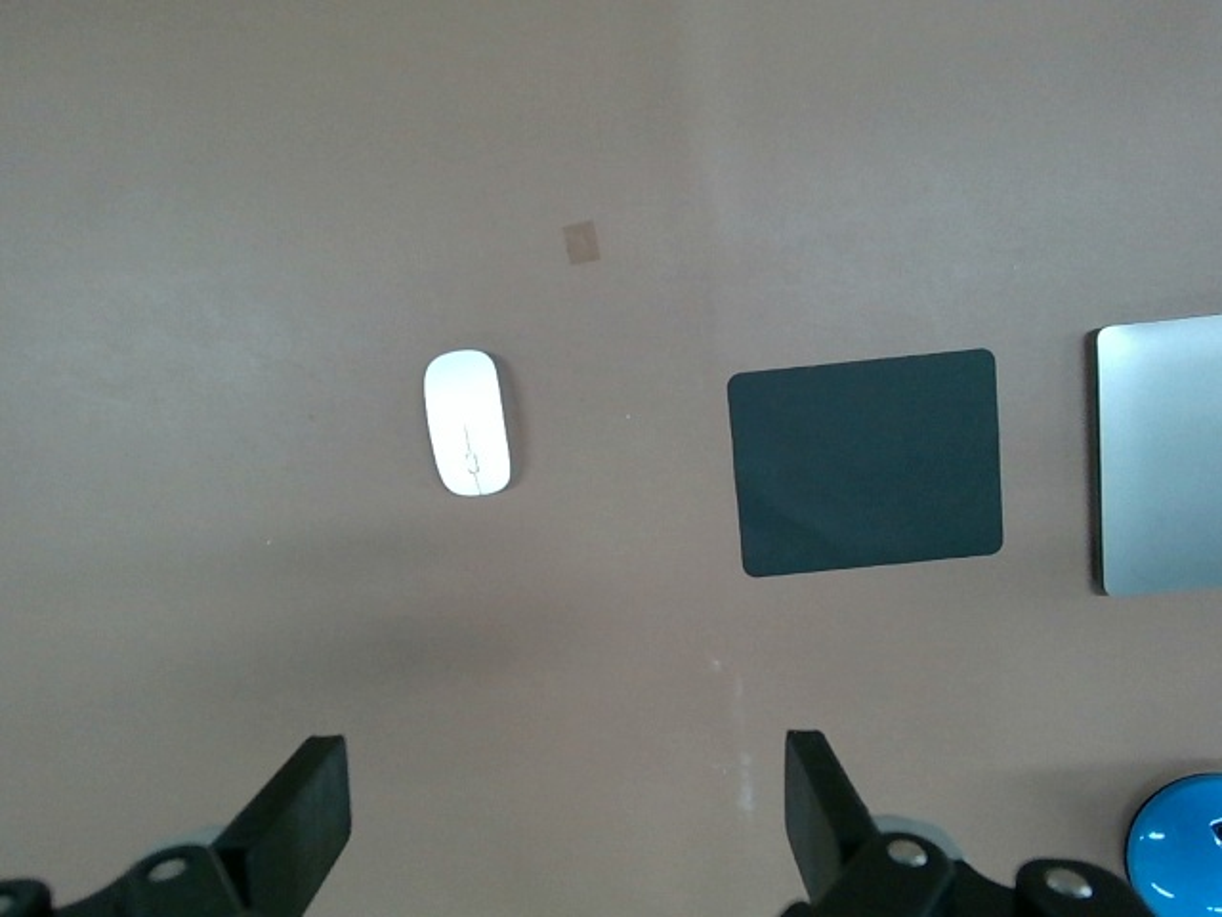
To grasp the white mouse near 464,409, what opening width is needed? 5.8 cm
